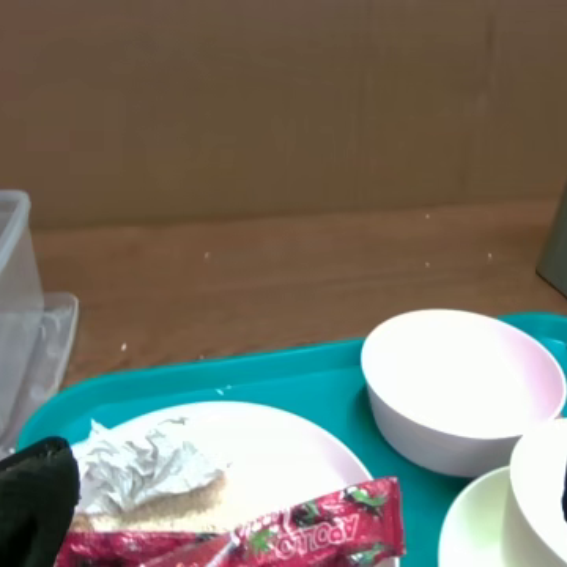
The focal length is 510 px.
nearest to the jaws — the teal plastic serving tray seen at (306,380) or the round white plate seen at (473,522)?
The closer one is the round white plate.
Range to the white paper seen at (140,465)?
It's about 24.7 centimeters away.
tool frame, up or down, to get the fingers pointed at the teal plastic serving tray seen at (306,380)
The gripper should go down.
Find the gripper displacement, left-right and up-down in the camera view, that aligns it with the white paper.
Shift it 8.7 centimeters left and 11.5 centimeters down.
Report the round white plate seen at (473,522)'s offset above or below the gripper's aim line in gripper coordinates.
Shift 12.6 centimeters down.
